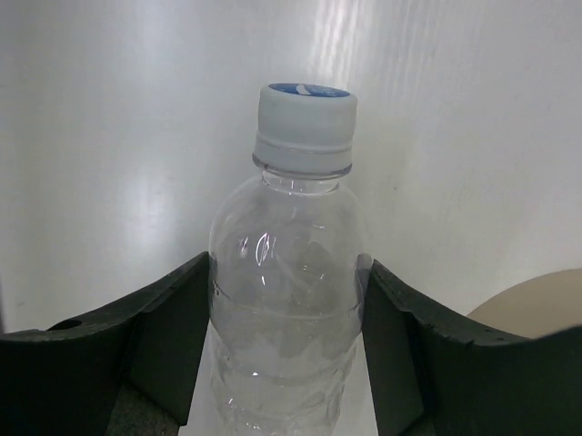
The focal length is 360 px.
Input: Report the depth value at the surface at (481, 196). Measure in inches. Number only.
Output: 9
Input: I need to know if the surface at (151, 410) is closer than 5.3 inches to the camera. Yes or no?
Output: Yes
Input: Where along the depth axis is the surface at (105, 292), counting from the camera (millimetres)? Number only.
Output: 248
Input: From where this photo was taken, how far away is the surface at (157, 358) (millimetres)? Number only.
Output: 90
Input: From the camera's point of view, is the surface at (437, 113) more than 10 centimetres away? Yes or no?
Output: Yes
